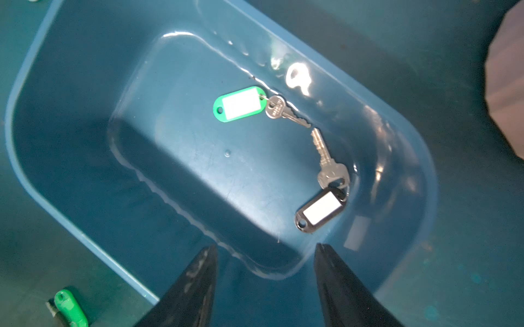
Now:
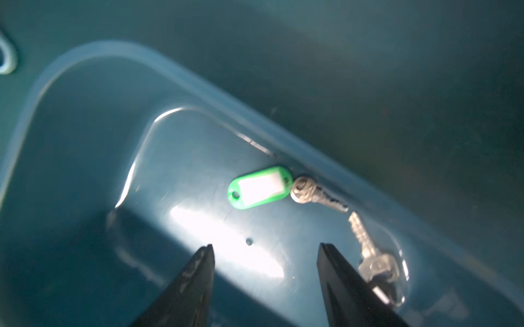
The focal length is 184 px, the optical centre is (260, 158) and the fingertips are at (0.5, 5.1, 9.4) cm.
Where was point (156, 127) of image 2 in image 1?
[158, 46]
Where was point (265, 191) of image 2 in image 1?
[244, 108]
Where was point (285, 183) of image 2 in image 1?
[261, 101]
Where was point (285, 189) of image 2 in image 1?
[260, 106]
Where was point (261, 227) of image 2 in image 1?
[239, 139]
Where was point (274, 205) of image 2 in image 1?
[250, 119]
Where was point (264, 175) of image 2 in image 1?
[243, 94]
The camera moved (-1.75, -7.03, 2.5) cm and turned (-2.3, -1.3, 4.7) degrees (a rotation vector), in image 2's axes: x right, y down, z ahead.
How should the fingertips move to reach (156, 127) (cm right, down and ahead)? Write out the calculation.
Same point in image 1: (158, 46)
Lens distortion: small, but non-square pixels can throw off triangulation
Estimated depth ≈ 14.2 cm
Right of the camera = (x - centre x) · depth / focal length = (156 - 260) · 14.2 / 184 = -8.0 cm
Down from the camera = (y - centre y) · depth / focal length = (127 - 158) · 14.2 / 184 = -2.4 cm
From the fingertips = (right, down, depth) - fingertips = (-8.0, -2.4, 14.2) - (0.5, 5.1, 9.4) = (-8.5, -7.5, 4.8) cm
Between the fingers? no
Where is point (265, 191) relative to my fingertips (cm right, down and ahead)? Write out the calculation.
Same point in image 1: (244, 108)
Lens distortion: small
With the camera's turn undone = (244, 108) rotated by (2.3, 1.3, -4.7) degrees = (244, 101)
Parallax in y = 101 - 191 = -90 px
Pixels from centre = 101 - 158 = -57 px
Depth = (focal length · move down - pixels from centre · move ahead) / parallax = (184 · (-7.03) - (-57) · 2.5) / (-90) = (-1293.52 - (-142.5)) / (-90) = -1151.02 / (-90) = 12.8 cm
Right of the camera = (x - centre x) · depth / focal length = (265 - 260) · 12.8 / 184 = 0.3 cm
Down from the camera = (y - centre y) · depth / focal length = (191 - 158) · 12.8 / 184 = 2.3 cm
From the fingertips = (right, down, depth) - fingertips = (0.3, 2.3, 12.8) - (0.5, 5.1, 9.4) = (-0.2, -2.8, 3.4) cm
Between the fingers? no
